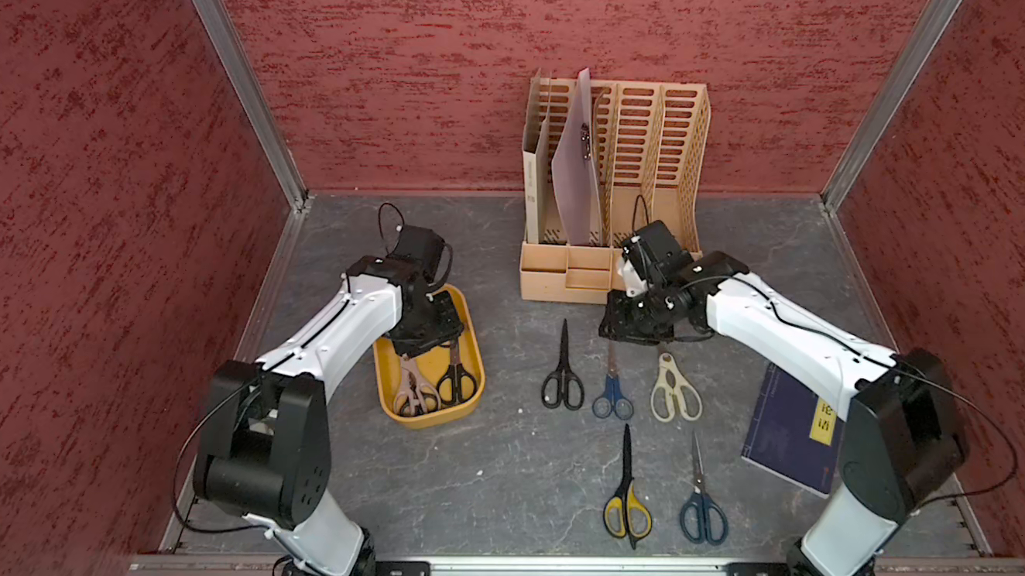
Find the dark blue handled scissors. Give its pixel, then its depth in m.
(701, 518), 0.814 m
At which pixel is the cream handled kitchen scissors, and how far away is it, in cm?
(673, 392), 93.3 cm
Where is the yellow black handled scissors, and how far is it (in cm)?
(625, 516), 81.4 cm
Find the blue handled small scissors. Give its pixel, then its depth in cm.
(613, 399), 93.3 cm
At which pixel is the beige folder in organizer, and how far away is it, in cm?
(533, 212), 96.2 cm
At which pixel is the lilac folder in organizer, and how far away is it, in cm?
(581, 214), 109.9 cm
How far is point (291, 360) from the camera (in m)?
0.497
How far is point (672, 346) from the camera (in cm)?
100.3
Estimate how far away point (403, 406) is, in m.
0.915
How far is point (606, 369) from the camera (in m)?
0.971
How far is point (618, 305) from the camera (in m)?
0.788
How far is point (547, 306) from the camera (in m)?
1.053
